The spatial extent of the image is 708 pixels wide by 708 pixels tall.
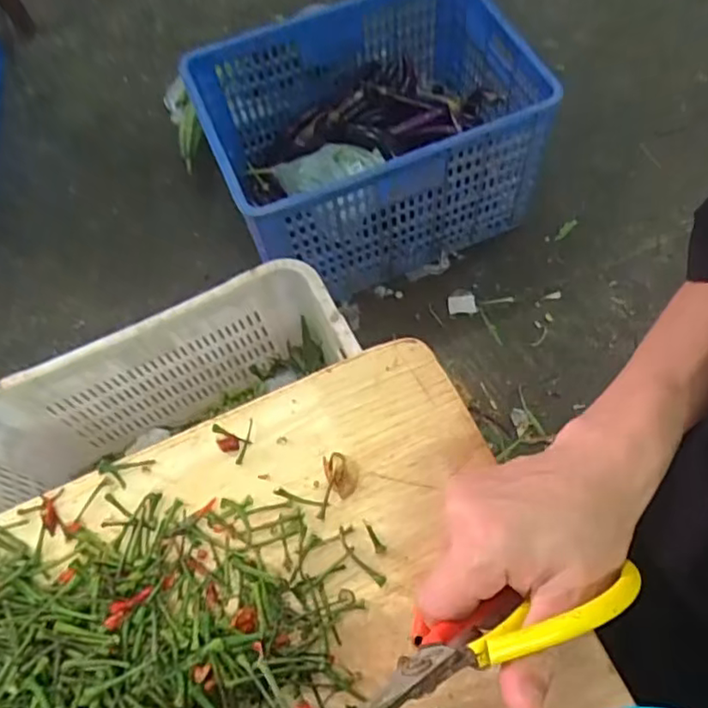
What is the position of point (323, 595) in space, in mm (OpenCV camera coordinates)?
(-17, 144, 376)

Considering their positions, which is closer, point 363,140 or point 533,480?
point 533,480

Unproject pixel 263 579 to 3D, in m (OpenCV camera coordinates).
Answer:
(-0.053, 0.134, 0.376)

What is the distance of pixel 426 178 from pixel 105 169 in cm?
83.0

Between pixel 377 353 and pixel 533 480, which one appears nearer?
pixel 533 480

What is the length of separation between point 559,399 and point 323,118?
0.802 metres

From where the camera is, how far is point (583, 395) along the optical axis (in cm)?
115.5

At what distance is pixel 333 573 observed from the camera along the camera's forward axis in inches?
15.00

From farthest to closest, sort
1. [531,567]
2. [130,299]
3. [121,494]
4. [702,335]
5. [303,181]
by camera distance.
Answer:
[130,299]
[303,181]
[121,494]
[702,335]
[531,567]

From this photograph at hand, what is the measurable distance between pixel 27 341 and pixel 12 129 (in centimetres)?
68.5

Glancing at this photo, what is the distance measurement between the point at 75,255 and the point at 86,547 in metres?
1.157

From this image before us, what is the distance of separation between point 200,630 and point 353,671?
0.091m

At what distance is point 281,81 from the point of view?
1317 millimetres

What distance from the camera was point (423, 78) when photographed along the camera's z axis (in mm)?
1444

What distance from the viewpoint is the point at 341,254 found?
120.9cm

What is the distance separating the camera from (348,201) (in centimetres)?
106.1

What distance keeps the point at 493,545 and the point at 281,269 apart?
0.816 meters

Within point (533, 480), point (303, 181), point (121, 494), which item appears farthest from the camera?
point (303, 181)

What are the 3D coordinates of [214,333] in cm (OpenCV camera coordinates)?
(-24.0, -3.6, 109.0)

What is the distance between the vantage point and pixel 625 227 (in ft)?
4.392

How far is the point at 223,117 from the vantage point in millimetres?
1295

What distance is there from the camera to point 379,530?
1.279ft

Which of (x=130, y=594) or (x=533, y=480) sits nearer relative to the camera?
(x=533, y=480)
